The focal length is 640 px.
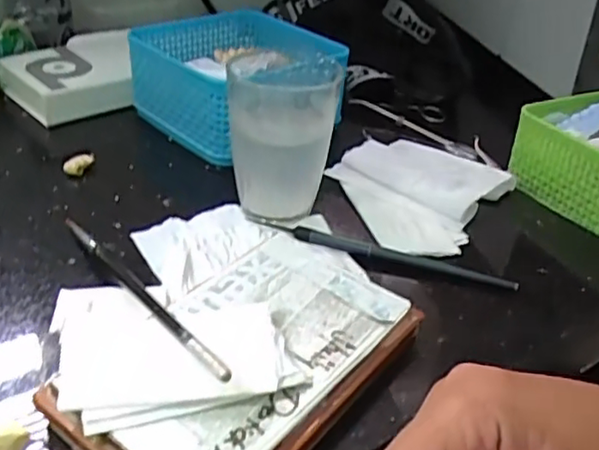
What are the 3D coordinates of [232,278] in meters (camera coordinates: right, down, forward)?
(-0.033, 0.026, 0.313)

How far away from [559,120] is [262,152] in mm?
248

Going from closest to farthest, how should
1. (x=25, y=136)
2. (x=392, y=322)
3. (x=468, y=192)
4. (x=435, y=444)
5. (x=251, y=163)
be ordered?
(x=435, y=444) → (x=392, y=322) → (x=251, y=163) → (x=468, y=192) → (x=25, y=136)

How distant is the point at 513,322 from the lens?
0.343 m

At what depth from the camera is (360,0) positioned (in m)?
0.646

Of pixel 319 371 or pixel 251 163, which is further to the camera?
pixel 251 163

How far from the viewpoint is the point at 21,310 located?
31.6 centimetres

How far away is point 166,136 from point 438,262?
234 millimetres

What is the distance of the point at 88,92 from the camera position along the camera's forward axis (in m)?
0.491

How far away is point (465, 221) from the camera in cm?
41.0

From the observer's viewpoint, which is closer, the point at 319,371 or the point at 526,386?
the point at 526,386

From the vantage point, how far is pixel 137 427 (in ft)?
0.776

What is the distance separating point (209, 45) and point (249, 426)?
384 mm

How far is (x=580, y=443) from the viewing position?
187 millimetres

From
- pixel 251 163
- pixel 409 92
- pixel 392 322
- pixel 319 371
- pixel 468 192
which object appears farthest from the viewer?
pixel 409 92

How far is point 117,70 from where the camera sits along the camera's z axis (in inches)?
20.31

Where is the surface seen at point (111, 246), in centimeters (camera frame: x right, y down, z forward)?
(-10.9, 1.2, 36.7)

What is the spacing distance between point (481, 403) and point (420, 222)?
0.222m

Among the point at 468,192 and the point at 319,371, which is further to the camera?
the point at 468,192

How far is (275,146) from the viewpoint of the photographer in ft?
1.165

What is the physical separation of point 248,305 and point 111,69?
1.027 ft

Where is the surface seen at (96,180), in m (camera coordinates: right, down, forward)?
(-0.137, -0.030, 0.430)

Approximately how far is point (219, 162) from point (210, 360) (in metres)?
0.223
